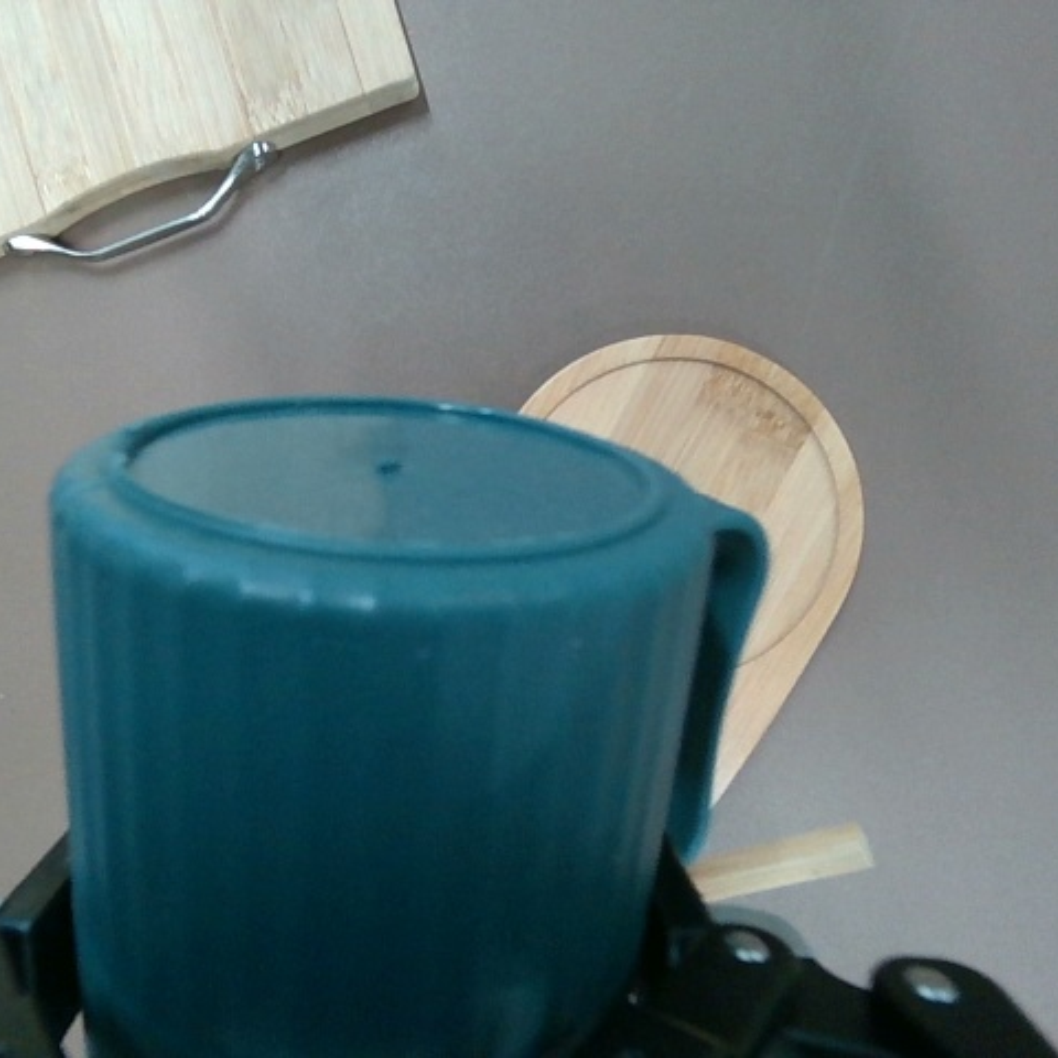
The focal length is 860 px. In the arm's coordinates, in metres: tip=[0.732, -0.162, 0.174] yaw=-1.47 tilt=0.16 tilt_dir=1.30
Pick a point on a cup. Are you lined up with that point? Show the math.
Cup: at (375, 730)
Spot straight below the gripper: (464, 680)
Offset right in the picture ~ 0.019 m (measured parallel to the ground, though from here the point appears left of the landing spot)
Offset up in the picture ~ 0.047 m (measured parallel to the ground, though from here the point appears below the landing spot)
Picture right, in the arm's axes = (cos(yaw), sin(yaw)) = (cos(-1.47), sin(-1.47)) = (0.101, -0.995)
Picture up, in the arm's axes = (-sin(yaw), cos(yaw)) = (0.995, 0.101)
Move = offset right * picture right + offset up * picture up = 0.019 * (0.101, -0.995) + 0.047 * (0.995, 0.101) = (0.049, -0.014) m
Goal = tip + move = (0.732, -0.162) + (0.049, -0.014) = (0.781, -0.176) m
Length of the move = sqrt(0.049**2 + (-0.014)**2) = 0.051 m
Lined up (within 0.02 m)? 0.051 >= 0.02, so no
